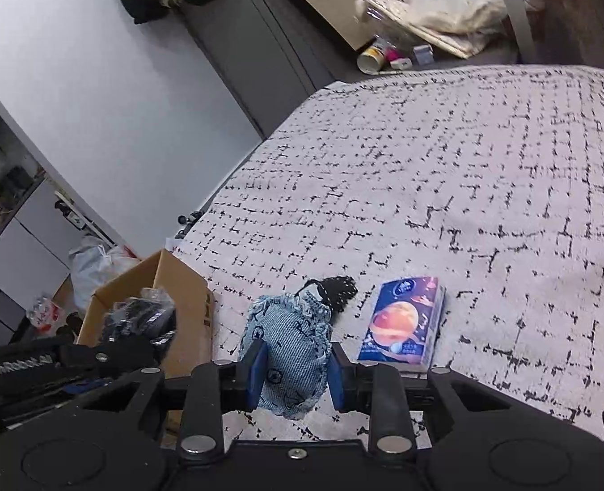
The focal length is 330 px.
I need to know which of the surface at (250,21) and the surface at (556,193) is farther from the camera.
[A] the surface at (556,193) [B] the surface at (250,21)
[B]
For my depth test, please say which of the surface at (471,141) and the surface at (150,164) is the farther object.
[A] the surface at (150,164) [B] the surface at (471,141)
[A]
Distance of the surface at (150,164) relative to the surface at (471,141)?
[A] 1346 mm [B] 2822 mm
[A]
